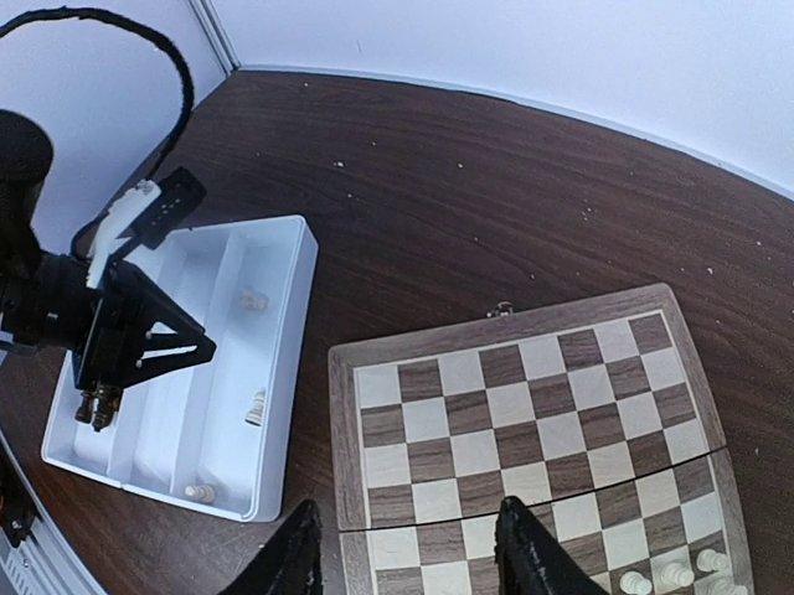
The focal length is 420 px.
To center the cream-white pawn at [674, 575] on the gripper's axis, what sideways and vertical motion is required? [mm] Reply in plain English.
To line the gripper up with the cream-white pawn at [674, 575] in its own frame, it should move 181 millimetres right and 166 millimetres down.
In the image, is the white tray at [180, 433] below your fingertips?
No.
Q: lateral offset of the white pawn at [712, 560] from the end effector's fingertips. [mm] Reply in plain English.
209 millimetres right to line up with the white pawn at [712, 560].
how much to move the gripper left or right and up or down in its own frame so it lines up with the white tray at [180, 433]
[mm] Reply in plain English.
To line the gripper up with the white tray at [180, 433] in its own frame, it should move 186 millimetres left and 139 millimetres down.
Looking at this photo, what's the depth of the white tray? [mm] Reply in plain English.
I'd estimate 302 millimetres.
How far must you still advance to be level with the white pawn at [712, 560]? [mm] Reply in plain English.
It's 41 millimetres.
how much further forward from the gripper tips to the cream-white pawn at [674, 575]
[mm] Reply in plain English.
The cream-white pawn at [674, 575] is 44 millimetres ahead.
